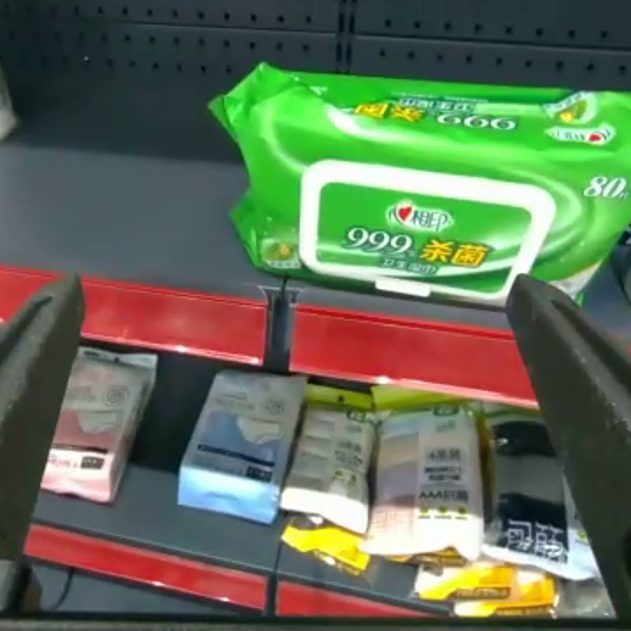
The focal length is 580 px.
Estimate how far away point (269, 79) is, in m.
0.295
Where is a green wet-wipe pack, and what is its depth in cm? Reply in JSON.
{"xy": [439, 186], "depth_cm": 26.4}
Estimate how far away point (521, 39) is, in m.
0.473
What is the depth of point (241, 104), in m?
0.290
